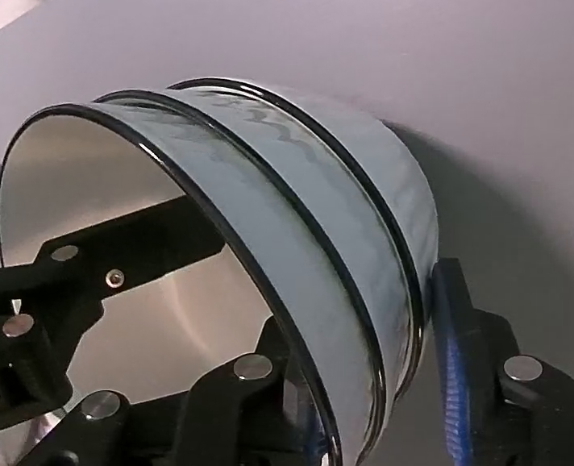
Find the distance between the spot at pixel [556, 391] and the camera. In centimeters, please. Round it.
7
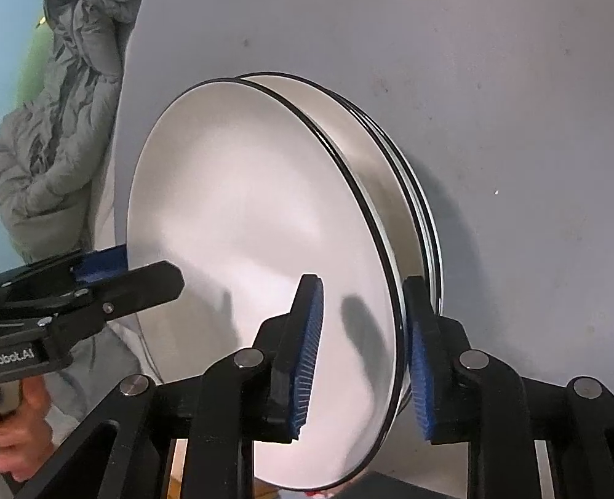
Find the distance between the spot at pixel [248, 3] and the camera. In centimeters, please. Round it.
21
